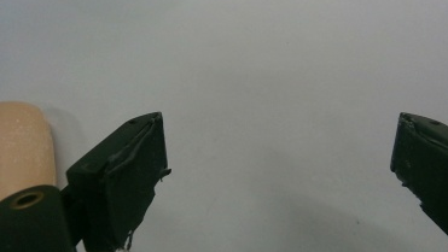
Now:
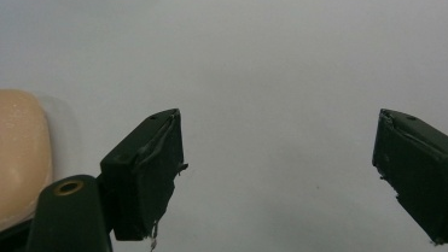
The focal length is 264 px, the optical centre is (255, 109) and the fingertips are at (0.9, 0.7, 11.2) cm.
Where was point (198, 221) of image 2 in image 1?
out of view
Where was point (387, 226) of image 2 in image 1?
out of view
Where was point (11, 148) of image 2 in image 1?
[10, 171]
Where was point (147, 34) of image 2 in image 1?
[162, 40]
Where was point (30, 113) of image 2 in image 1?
[34, 130]
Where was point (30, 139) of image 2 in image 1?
[33, 160]
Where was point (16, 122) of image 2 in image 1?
[18, 140]
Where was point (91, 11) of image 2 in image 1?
[102, 15]
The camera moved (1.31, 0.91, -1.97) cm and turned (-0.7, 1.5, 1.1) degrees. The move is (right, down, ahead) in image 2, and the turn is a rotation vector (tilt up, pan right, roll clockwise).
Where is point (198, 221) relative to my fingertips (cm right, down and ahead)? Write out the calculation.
Same point in image 1: out of view, so can't triangulate
Estimated depth ≈ 14.4 cm
Right of the camera = (x - centre x) * depth / focal length = (198 - 255) * 14.4 / 264 = -3.1 cm
Down from the camera = (y - centre y) * depth / focal length = (221 - 109) * 14.4 / 264 = 6.1 cm
From the fingertips = (right, down, depth) - fingertips = (-3.1, 6.1, 14.4) - (0.9, 0.7, 11.2) = (-4.0, 5.4, 3.2) cm
Is that point where the fingertips would close? no
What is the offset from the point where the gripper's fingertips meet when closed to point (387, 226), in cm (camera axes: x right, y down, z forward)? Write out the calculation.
Same point in image 1: out of view, so can't triangulate
Estimated depth ≈ 14.5 cm
Right of the camera = (x - centre x) * depth / focal length = (387 - 255) * 14.5 / 264 = 7.2 cm
Down from the camera = (y - centre y) * depth / focal length = (226 - 109) * 14.5 / 264 = 6.4 cm
From the fingertips = (right, down, depth) - fingertips = (7.2, 6.4, 14.5) - (0.9, 0.7, 11.2) = (6.3, 5.7, 3.3) cm
Is that point where the fingertips would close? no
